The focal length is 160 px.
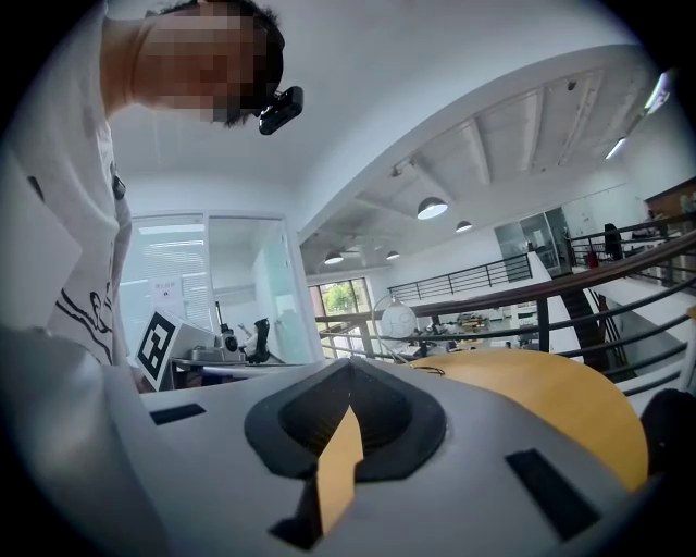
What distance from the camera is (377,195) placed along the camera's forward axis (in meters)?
3.656

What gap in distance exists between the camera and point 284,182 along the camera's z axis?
199.5 centimetres

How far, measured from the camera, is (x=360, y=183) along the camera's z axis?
4.430 feet

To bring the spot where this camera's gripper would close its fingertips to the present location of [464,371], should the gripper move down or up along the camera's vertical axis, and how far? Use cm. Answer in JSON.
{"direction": "down", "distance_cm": 34.6}

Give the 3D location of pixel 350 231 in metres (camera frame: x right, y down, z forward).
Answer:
(0.002, -1.311, 4.541)

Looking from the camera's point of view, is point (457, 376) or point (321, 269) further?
point (321, 269)

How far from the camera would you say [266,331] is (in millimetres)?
2660

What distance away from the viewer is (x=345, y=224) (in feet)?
14.425

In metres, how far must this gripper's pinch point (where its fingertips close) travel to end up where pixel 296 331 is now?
2.070

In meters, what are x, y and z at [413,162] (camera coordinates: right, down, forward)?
(1.199, -2.187, 2.645)

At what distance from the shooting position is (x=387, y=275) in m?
6.186

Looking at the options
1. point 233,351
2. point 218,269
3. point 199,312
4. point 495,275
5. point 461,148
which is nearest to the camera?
point 233,351

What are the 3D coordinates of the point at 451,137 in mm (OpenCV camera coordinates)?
(1945, -2694, 2289)

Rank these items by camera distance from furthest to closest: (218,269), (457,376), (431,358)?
1. (218,269)
2. (431,358)
3. (457,376)

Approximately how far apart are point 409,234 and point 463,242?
181.5 centimetres

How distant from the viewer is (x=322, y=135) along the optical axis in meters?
1.573

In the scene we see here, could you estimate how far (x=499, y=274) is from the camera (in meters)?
4.031

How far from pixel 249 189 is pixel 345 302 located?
14.349 ft

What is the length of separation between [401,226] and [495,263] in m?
3.188

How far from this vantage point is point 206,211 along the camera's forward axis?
4.363ft

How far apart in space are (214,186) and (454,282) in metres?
6.250

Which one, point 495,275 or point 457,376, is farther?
point 495,275

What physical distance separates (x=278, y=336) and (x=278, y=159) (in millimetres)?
2739

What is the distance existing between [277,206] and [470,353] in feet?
7.615

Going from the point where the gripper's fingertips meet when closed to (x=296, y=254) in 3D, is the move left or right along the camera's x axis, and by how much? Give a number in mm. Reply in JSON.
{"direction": "left", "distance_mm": 651}

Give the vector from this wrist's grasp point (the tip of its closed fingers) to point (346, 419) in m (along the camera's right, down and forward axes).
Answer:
(-0.008, 0.457, 0.377)

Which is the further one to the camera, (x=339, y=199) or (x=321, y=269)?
(x=321, y=269)
